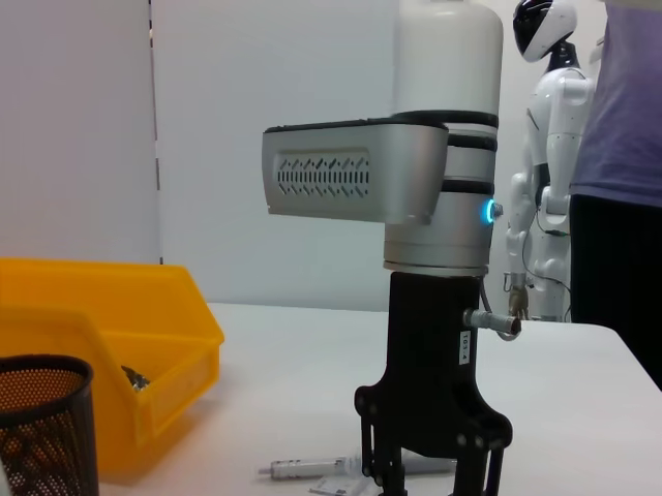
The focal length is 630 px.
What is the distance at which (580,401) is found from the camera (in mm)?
548

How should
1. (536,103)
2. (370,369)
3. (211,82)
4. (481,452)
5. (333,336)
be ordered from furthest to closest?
(536,103) → (211,82) → (333,336) → (370,369) → (481,452)

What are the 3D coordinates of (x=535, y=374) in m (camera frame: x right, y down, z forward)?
(0.201, 0.121, 0.609)

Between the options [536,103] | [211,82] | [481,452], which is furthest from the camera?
[536,103]

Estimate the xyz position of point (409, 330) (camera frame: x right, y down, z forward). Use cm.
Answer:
(4.1, 4.0, 31.0)

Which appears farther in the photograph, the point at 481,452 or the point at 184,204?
the point at 184,204

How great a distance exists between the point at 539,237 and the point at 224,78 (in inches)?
52.91

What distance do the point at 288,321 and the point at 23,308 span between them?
0.402 m

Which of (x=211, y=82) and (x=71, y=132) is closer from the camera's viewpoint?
(x=71, y=132)

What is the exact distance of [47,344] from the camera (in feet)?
1.361

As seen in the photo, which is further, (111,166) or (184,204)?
(184,204)

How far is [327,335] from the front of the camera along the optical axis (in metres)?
0.727

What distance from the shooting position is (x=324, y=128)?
11.74 inches

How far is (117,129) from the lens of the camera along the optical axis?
0.773 m

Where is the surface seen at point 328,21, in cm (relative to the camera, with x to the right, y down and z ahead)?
(0.4, -28.7, 79.9)

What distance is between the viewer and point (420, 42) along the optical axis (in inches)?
11.70

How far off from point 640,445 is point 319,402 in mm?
250

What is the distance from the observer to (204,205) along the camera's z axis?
2.828 ft

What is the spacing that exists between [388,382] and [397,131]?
12.9 cm

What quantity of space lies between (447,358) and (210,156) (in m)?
0.613

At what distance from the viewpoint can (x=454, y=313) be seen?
0.993ft

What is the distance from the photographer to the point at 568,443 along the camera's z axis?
47.4 cm

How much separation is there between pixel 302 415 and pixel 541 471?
7.37 inches
